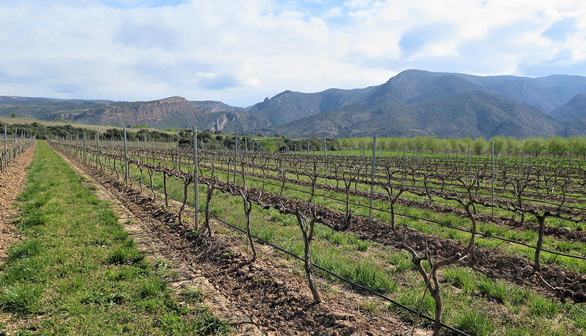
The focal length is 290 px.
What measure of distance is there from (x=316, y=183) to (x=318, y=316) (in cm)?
1137

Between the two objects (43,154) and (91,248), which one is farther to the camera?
(43,154)

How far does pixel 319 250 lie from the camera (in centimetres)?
585

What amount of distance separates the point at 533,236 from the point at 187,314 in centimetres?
807

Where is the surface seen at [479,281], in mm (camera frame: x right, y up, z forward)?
(2952, -1794, 4574)

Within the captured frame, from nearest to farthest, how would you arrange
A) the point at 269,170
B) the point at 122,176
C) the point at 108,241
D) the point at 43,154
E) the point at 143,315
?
the point at 143,315, the point at 108,241, the point at 122,176, the point at 269,170, the point at 43,154

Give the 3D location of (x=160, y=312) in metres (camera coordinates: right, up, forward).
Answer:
(-1.72, -1.88, 3.75)

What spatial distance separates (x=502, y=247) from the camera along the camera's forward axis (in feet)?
20.8

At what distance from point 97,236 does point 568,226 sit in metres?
12.4

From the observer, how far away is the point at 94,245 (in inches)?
226

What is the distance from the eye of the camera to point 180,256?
18.2 feet

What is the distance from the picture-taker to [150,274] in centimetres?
474

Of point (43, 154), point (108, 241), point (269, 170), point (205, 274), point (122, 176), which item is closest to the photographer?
point (205, 274)

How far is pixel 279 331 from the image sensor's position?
11.2ft

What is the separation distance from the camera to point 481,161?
30.4 m

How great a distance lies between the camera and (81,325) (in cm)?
342

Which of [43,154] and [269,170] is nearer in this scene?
[269,170]

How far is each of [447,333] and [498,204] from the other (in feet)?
23.5

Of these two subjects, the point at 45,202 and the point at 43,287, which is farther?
the point at 45,202

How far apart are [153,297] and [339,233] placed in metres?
4.20

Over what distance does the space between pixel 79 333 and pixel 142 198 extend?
7.10 metres

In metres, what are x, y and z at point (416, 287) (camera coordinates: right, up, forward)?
(1.90, -1.84, 4.43)

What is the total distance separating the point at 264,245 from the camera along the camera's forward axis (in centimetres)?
621
